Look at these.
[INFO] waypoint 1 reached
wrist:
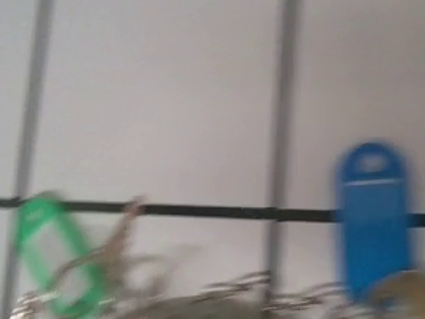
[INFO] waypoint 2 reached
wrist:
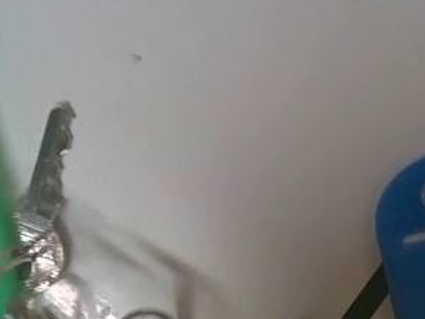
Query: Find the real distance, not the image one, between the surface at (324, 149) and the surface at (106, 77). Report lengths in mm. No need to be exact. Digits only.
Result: 39
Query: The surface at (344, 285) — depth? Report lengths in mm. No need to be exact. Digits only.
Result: 95
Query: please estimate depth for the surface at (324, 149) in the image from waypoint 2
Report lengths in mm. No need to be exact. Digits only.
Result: 94
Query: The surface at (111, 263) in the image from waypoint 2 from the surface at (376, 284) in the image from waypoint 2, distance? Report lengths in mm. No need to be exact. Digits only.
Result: 47
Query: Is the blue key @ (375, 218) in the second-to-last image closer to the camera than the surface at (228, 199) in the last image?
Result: no
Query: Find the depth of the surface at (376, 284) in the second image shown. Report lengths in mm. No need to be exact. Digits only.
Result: 93
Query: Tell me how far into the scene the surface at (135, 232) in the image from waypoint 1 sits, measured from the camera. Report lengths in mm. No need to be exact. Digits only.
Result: 199
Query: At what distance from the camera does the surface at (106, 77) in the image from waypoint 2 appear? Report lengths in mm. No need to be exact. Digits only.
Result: 102
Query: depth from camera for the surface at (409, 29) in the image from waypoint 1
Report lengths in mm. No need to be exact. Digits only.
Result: 175
